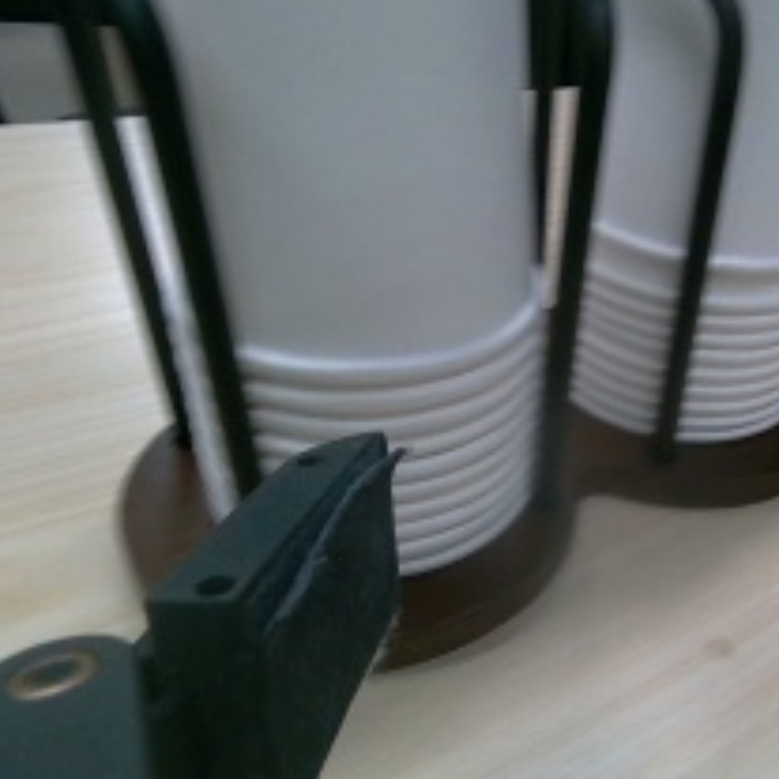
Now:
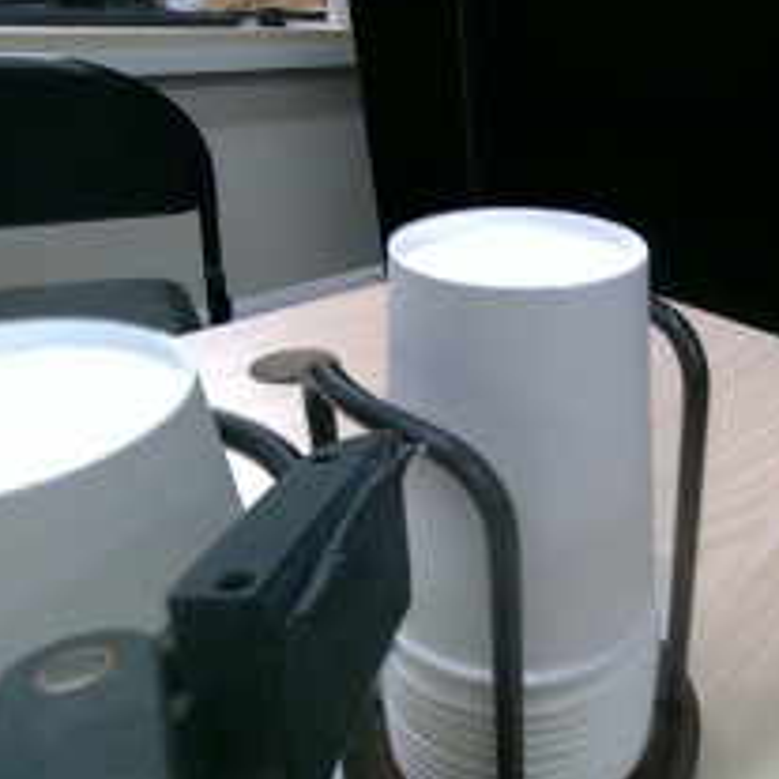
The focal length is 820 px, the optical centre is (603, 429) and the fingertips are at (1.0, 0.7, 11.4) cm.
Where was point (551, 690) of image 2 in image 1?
[733, 283]
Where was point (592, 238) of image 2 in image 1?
out of view
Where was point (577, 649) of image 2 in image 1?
[764, 246]
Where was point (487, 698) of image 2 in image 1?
[674, 280]
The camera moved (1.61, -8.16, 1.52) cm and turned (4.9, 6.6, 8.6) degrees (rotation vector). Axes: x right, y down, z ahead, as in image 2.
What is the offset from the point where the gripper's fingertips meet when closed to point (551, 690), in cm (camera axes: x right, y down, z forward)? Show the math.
In image 1: (733, 283)
Lens distortion: small
With the camera's turn undone = (733, 283) rotated by (-4.9, -6.6, -8.6) degrees = (619, 345)
Shift in y = 345 - 690 = -345 px
Pixels from centre = 345 - 429 = -84 px
Depth = (focal length · move down - pixels from centre · move ahead) / shift = (820 · (-8.16) - (-84) · 1.52) / (-345) = (-6691.2 - (-127.68)) / (-345) = -6563.52 / (-345) = 19.0 cm
Right of the camera = (x - centre x) · depth / focal length = (551 - 603) · 19.0 / 820 = -1.2 cm
Down from the camera = (y - centre y) · depth / focal length = (690 - 429) · 19.0 / 820 = 6.0 cm
Offset = (right, down, depth) - fingertips = (-1.2, 6.0, 19.0) - (1.0, 0.7, 11.4) = (-2.2, 5.3, 7.6) cm
Would the fingertips close on that exact spot? no
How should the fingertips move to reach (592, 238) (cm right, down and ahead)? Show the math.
In image 1: out of view, so can't triangulate
Depth by eye ≈ 18.0 cm
Right of the camera = (x - centre x) · depth / focal length = (592 - 603) · 18.0 / 820 = -0.2 cm
Down from the camera = (y - centre y) · depth / focal length = (238 - 429) · 18.0 / 820 = -4.2 cm
Offset = (right, down, depth) - fingertips = (-0.2, -4.2, 18.0) - (1.0, 0.7, 11.4) = (-1.2, -4.9, 6.6) cm
Would the fingertips close on that exact spot? no
